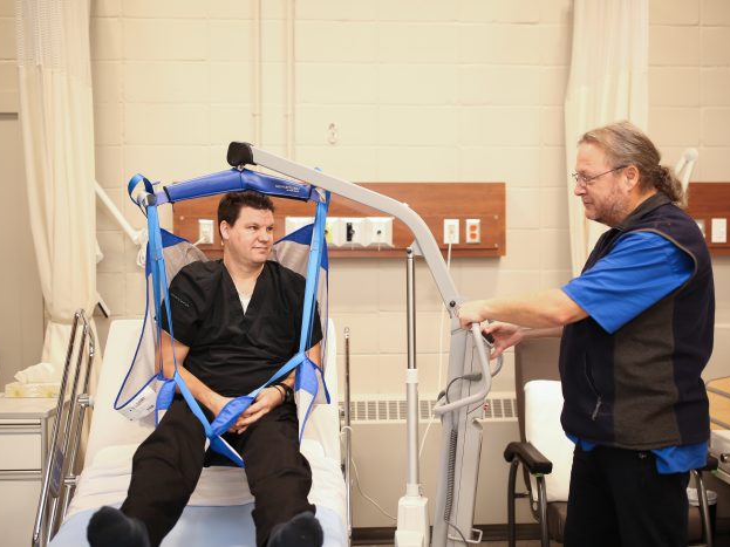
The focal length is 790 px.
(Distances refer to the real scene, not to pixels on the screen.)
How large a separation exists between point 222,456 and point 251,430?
0.46ft

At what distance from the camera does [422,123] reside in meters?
3.52

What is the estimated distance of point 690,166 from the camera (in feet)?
9.77

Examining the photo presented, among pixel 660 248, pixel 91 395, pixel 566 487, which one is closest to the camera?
pixel 660 248

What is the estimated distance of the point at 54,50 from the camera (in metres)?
3.10

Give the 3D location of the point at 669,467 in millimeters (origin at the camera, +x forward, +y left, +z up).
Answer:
(1844, -709, -453)

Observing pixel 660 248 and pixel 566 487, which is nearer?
pixel 660 248

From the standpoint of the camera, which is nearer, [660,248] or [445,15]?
[660,248]

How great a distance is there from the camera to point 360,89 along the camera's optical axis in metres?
3.49

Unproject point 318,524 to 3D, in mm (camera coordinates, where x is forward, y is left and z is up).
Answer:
(1774, 105, -564)

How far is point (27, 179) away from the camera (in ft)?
10.3

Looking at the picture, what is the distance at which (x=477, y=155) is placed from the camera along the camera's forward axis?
11.6 ft

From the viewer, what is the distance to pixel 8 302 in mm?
3481

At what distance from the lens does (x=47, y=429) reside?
282cm

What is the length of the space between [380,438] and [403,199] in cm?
104

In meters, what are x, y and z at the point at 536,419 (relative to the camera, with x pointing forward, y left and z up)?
(2.82, -0.61, -0.52)

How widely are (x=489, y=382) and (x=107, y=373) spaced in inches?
56.1

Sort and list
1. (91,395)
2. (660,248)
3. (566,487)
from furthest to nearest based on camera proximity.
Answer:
(91,395), (566,487), (660,248)

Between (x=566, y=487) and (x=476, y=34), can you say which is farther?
(x=476, y=34)

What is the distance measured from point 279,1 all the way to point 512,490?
7.37 ft

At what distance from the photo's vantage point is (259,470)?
207 centimetres

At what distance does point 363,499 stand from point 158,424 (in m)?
1.44

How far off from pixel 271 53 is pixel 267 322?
146 cm
